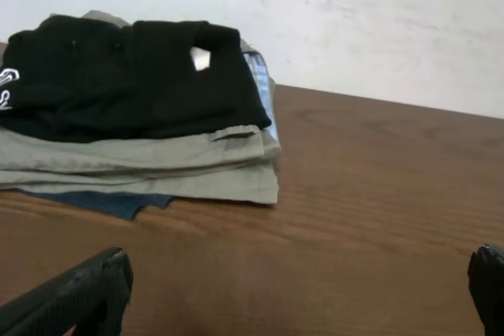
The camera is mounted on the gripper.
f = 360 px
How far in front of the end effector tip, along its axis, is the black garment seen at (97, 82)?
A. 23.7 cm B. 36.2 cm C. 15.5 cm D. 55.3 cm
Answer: A.
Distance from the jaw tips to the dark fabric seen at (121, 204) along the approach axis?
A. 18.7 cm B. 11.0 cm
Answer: A.
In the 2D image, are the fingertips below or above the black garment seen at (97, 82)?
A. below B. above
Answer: A.
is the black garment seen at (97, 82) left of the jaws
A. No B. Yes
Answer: B.
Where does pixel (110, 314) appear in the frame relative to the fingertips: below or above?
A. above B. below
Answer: B.
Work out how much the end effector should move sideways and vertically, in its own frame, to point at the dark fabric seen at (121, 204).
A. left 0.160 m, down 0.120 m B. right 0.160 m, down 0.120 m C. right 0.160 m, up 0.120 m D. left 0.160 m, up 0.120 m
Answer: A.
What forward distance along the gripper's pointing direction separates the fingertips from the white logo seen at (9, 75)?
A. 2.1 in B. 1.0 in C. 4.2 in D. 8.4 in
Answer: D.
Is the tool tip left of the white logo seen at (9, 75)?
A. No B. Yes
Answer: A.
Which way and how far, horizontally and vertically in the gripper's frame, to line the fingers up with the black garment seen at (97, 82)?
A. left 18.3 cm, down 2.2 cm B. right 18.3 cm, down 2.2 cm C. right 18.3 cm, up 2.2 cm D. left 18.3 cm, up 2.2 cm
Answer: A.
